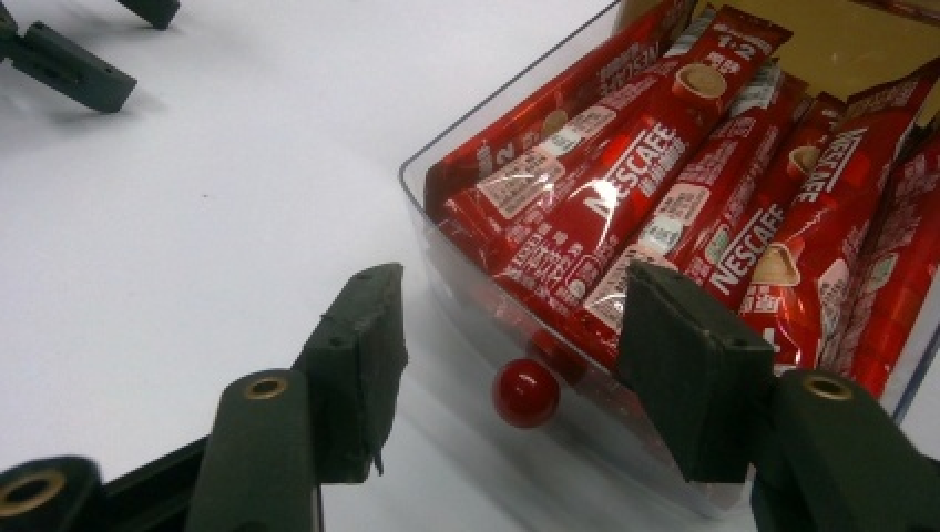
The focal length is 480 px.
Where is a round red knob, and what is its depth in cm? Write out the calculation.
Position in the image: (526, 393)
Endpoints: (493, 393), (559, 393)
Span in the image = 559 - 493 = 66 px
Real span ≈ 1.7 cm
Distance from the camera = focal length × real span / span in the image = 480 × 1.7 / 66 = 12.4 cm
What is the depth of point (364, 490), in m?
0.135
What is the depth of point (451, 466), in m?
0.141
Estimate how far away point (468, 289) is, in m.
0.136
